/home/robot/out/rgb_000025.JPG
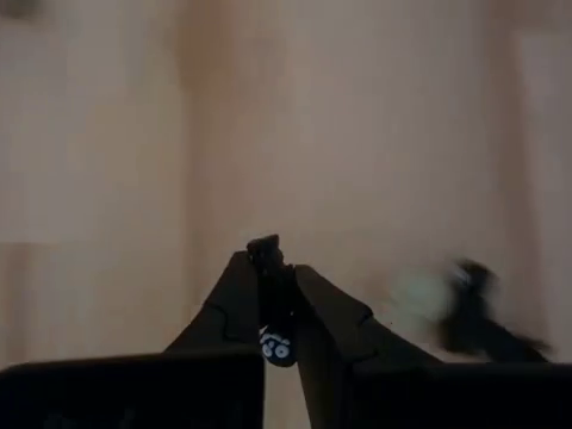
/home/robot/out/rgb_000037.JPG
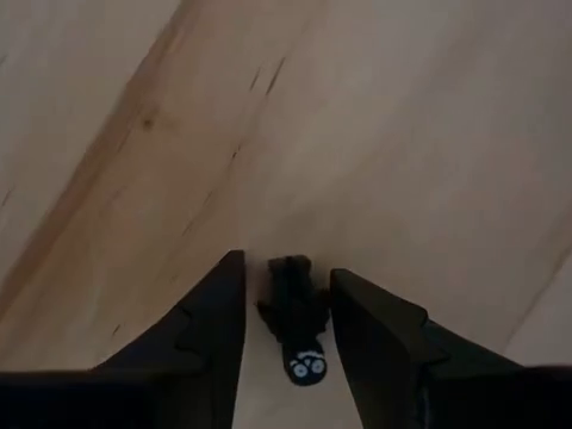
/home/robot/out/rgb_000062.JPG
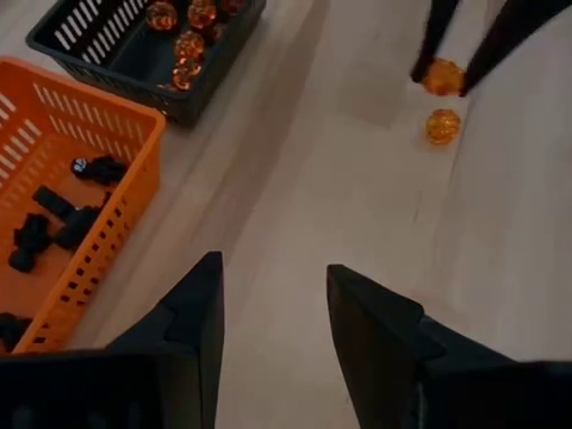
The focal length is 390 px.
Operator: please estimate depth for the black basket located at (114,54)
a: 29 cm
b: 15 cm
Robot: a: 29 cm
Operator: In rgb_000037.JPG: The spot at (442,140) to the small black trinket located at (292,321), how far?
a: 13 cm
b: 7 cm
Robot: b: 7 cm
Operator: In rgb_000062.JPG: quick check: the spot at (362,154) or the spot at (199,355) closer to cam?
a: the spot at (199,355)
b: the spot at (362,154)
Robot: a: the spot at (199,355)
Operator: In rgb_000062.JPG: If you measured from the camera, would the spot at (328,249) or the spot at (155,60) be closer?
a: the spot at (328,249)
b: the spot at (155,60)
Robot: a: the spot at (328,249)
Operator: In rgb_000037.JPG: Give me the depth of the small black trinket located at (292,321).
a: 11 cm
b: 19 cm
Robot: a: 11 cm
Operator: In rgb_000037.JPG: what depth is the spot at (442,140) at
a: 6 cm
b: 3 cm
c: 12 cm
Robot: c: 12 cm
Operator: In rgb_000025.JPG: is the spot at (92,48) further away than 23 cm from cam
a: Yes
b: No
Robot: b: No
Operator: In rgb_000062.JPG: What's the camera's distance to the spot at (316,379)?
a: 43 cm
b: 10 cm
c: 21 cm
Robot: c: 21 cm
